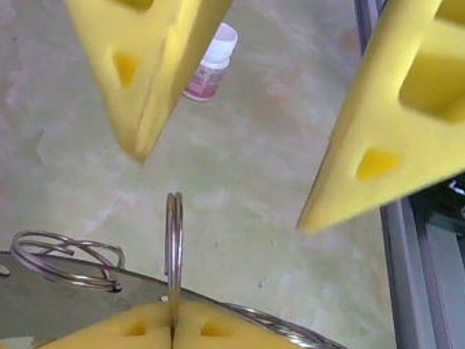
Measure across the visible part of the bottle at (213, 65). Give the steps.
Physical span ≈ 5.6 cm
Edge pixels: (195, 99), (234, 29)
Apparent span = √((234 - 195)² + (99 - 29)²) = 80 px
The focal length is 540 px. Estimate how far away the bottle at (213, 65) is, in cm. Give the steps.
Distance from the camera = focal length · physical span / apparent span = 540 · 5.6 / 80 = 37.8 cm
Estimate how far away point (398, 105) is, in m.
0.08
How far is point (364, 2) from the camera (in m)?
0.60
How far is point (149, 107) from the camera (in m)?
0.09
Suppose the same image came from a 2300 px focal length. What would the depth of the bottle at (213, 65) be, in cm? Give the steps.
Distance from the camera = focal length · physical span / apparent span = 2300 · 5.6 / 80 = 161.0 cm
